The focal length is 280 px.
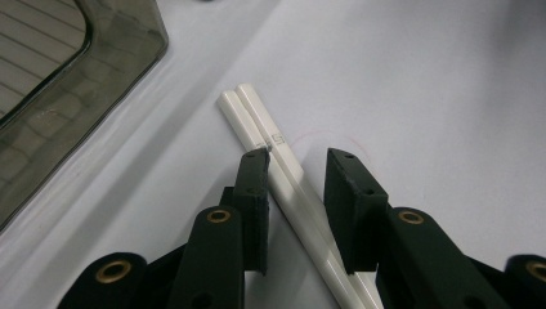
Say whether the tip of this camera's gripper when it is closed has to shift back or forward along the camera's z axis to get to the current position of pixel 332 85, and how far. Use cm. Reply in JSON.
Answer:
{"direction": "forward", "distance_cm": 2.5}

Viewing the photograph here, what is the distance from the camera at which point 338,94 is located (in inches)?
5.39

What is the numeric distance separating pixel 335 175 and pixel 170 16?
12.7 centimetres

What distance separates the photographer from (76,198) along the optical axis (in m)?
0.107

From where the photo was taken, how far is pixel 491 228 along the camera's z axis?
4.54 inches

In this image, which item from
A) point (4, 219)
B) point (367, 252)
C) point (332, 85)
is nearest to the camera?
point (367, 252)

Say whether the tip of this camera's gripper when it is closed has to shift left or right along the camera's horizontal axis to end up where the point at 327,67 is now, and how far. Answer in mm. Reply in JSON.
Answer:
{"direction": "right", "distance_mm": 18}

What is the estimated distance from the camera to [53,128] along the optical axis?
99 millimetres

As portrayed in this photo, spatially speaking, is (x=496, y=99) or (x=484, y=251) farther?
(x=496, y=99)

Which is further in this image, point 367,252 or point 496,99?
point 496,99

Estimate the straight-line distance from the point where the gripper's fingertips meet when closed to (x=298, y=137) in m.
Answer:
0.019

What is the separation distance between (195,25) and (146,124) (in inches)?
2.47

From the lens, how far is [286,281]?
102 millimetres

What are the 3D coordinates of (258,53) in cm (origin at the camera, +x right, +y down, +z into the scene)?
(-0.8, -5.2, 14.3)

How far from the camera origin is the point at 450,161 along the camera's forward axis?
12.7cm

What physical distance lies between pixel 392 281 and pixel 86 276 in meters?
0.063

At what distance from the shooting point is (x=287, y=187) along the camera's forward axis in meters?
0.098

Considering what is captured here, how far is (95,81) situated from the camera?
0.348 ft

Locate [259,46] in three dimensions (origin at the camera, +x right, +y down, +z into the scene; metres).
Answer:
(-0.007, -0.056, 0.145)

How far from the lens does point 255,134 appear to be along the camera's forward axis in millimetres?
120

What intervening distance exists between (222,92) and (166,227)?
6.5cm

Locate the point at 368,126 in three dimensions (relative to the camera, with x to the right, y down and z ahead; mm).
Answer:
(45, -13, 131)

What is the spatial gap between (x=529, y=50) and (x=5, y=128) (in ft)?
0.804

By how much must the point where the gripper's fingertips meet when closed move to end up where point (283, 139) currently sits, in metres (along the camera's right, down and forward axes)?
(-0.005, -0.014, 0.008)

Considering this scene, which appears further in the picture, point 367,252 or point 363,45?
point 363,45

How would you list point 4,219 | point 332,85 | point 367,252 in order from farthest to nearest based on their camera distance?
point 332,85 → point 4,219 → point 367,252

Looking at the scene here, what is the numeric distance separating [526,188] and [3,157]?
202mm
